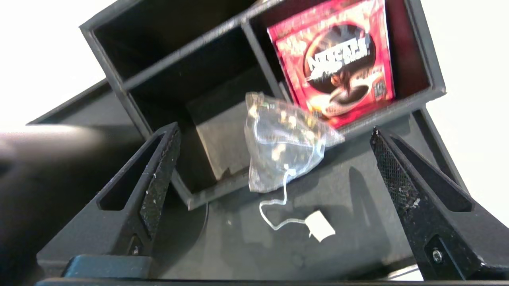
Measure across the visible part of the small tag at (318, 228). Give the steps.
Physical size ≈ 2.2 cm
Edge pixels: (309, 215), (325, 237)
Size in pixels = √((325 - 309)² + (237 - 215)²) = 27 px
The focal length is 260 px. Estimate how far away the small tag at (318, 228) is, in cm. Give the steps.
Distance = focal length × physical size / size in pixels = 260 × 2.2 / 27 = 21.2 cm
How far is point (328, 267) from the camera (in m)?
0.216
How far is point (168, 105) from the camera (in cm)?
18.8
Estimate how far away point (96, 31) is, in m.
0.142
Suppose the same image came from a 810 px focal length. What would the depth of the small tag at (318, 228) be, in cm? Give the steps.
Distance = focal length × physical size / size in pixels = 810 × 2.2 / 27 = 66.0 cm
